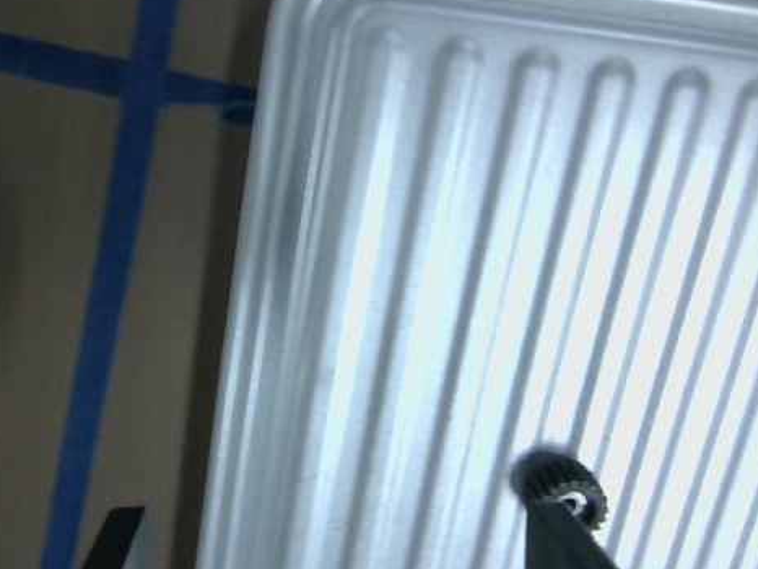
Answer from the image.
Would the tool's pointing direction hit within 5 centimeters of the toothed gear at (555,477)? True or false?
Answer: false
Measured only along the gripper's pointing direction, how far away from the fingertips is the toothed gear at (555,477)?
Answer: About 6.2 centimeters.
